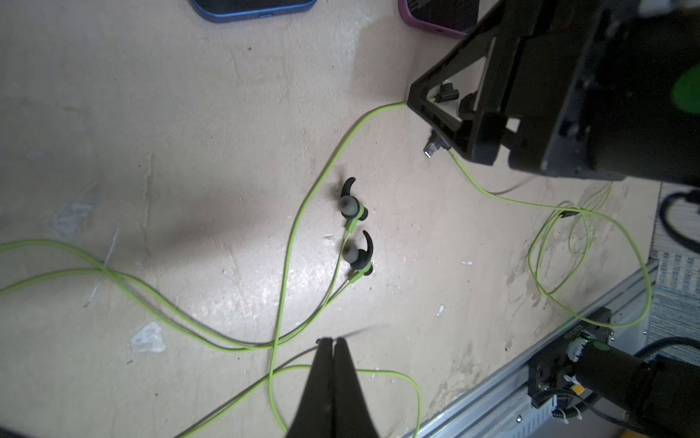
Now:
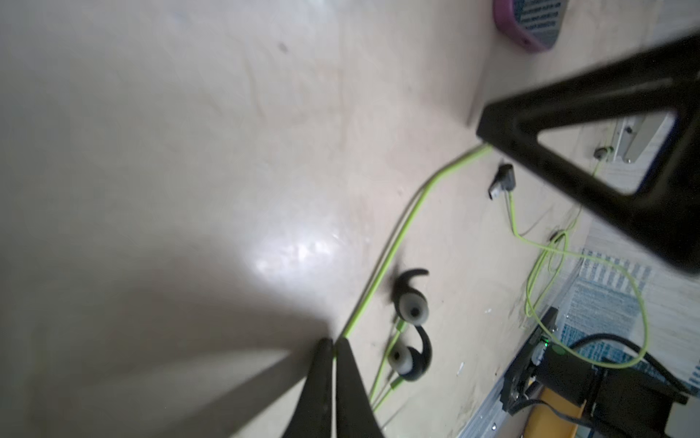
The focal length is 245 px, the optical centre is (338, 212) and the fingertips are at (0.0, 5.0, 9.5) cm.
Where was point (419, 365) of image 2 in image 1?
[362, 256]
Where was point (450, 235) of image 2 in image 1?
[393, 171]
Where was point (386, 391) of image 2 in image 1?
[345, 286]
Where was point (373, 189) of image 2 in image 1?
[314, 125]
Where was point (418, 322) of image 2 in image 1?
[350, 212]
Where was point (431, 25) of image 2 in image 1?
[344, 31]
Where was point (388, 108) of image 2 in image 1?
[318, 77]
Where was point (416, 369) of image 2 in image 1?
[360, 259]
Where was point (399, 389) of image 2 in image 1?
[355, 283]
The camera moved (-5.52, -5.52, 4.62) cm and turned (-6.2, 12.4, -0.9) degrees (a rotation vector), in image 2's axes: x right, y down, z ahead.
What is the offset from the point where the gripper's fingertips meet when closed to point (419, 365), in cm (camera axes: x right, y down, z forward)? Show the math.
Same point in image 1: (362, 256)
Lens distortion: small
With the camera's turn undone = (362, 256) rotated by (6.2, -12.4, 0.9) degrees = (308, 229)
Shift in y = 229 − 365 = -136 px
Pixels from centre = 229 − 212 = 17 px
Depth = (focal length × move down − pixels from centre × move ahead) / shift = (245 × (-5.52) − 17 × 4.62) / (-136) = (-1352.4 − 78.54) / (-136) = -1430.94 / (-136) = 10.5 cm
Right of the camera ≈ 3.5 cm
Down from the camera ≈ 6.2 cm
From the fingertips = (right, down, depth) − fingertips = (3.5, 6.2, 10.5) − (0.0, 5.0, 9.5) = (3.5, 1.2, 1.0) cm
If I closed now, would that point be between the fingertips? maybe
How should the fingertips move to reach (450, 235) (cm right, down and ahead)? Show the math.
Same point in image 1: (393, 171)
Lens distortion: small
With the camera's turn undone = (393, 171) rotated by (6.2, -12.4, 0.9) degrees = (341, 145)
Shift in x = 341 − 450 = -109 px
Pixels from centre = 341 − 338 = 3 px
Depth = (focal length × move right − pixels from centre × move ahead) / shift = (245 × (-5.52) − 3 × 4.62) / (-109) = (-1352.4 − 13.86) / (-109) = -1366.26 / (-109) = 12.5 cm
Right of the camera = (x − centre x) × depth / focal length = (450 − 338) × 12.5 / 245 = 5.7 cm
Down from the camera = (y − centre y) × depth / focal length = (235 − 212) × 12.5 / 245 = 1.2 cm
From the fingertips = (right, down, depth) − fingertips = (5.7, 1.2, 12.5) − (0.0, 5.0, 9.5) = (5.7, -3.8, 3.0) cm
If I closed now, would that point be between the fingertips? no
